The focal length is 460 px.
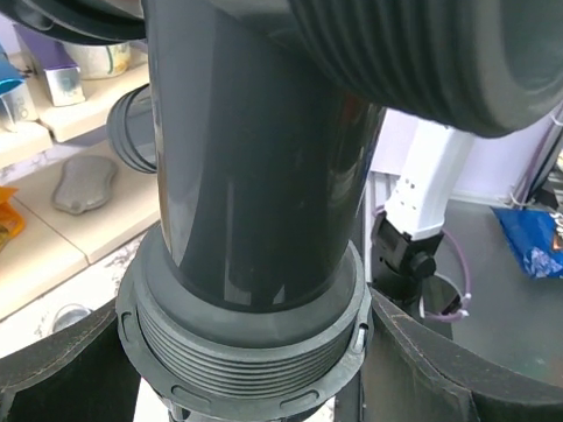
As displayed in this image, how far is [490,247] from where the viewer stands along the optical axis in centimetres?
79.5

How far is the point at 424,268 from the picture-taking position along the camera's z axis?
60.1cm

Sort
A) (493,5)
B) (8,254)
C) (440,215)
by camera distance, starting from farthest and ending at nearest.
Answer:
(8,254)
(440,215)
(493,5)

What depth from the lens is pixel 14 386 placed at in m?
0.071

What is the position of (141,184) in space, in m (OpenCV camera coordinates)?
(-0.247, -0.046, 0.804)

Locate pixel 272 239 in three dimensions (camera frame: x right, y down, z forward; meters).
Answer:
(-0.002, 0.006, 0.089)

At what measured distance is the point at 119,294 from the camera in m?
0.118

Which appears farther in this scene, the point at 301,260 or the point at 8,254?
the point at 8,254

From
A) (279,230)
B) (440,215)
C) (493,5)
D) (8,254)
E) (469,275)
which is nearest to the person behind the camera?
(493,5)

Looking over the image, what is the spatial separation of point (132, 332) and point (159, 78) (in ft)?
0.205

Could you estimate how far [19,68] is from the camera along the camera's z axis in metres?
0.659

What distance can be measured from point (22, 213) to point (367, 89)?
2.555ft

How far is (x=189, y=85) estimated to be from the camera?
7.5cm

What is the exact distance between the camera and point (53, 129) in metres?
0.546

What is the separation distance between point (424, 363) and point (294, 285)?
0.030 meters

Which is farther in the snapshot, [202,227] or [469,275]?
[469,275]

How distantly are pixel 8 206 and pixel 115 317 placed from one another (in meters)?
0.687

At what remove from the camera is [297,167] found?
8.0 centimetres

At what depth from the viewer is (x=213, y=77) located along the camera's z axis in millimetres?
72

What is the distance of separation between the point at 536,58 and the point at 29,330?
66.4cm

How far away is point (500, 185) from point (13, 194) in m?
0.881

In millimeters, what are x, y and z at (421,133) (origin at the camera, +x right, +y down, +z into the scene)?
(157, -87, 523)

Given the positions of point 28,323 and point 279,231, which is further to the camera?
point 28,323
